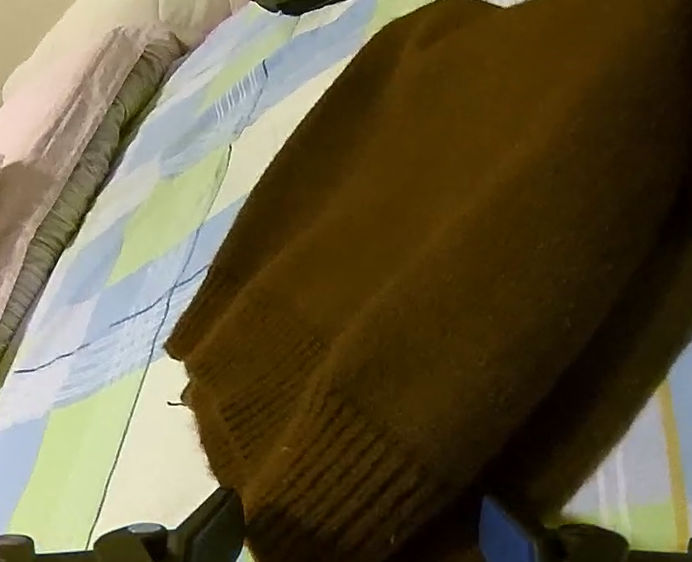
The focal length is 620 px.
the spot at pixel [470, 321]-the spot at pixel [55, 102] closer to camera: the spot at pixel [470, 321]
range to the spot at pixel [120, 102]: 961 millimetres
the spot at pixel [24, 221] range from camera: 794 millimetres
farther from camera (the spot at pixel [203, 263] vs the spot at pixel [185, 114]): the spot at pixel [185, 114]
3D dist the spot at pixel [185, 114] to the spot at pixel [203, 263]: 423 millimetres
viewer distance to the spot at pixel [107, 385]: 435 millimetres
